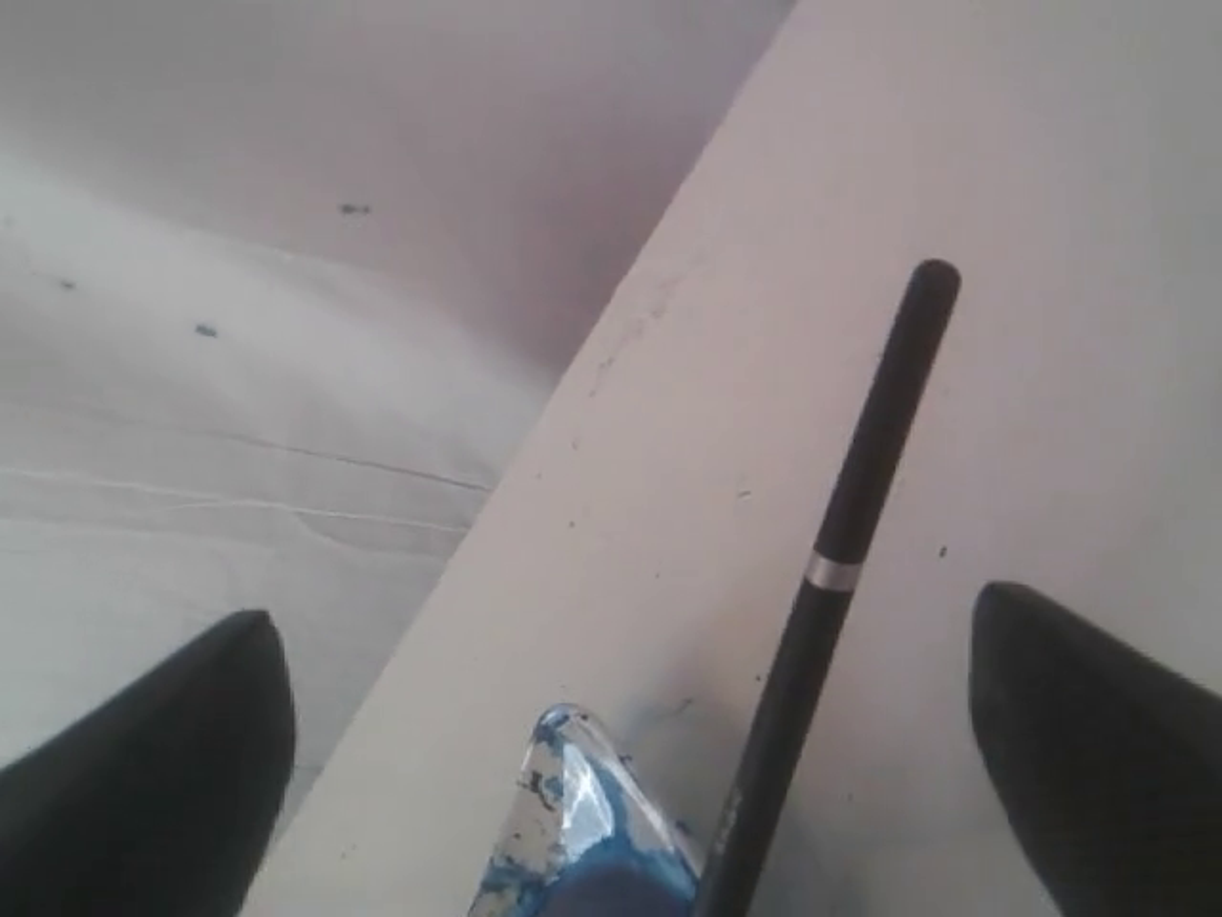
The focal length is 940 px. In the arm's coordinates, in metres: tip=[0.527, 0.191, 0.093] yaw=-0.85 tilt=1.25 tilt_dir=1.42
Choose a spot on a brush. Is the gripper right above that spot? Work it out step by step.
Brush: at (858, 490)
Going straight down, the gripper lands at: (1096, 738)
Error right in the image ≈ -0.008 m
Error up in the image ≈ 0.040 m
Image right, in the arm's axes = (cos(yaw), sin(yaw)) = (cos(-0.85), sin(-0.85)) = (0.660, -0.751)
Image up, in the arm's axes = (-sin(yaw), cos(yaw)) = (0.751, 0.660)
Move = error right · image right + error up · image up = -0.008 · (0.660, -0.751) + 0.040 · (0.751, 0.660) = (0.025, 0.032) m
Goal = tip + move = (0.527, 0.191) + (0.025, 0.032) = (0.552, 0.223) m
Distance to move = √(0.025² + 0.032²) = 0.041 m
Lined up (within 0.02 m)? 0.041 ≥ 0.02, so no
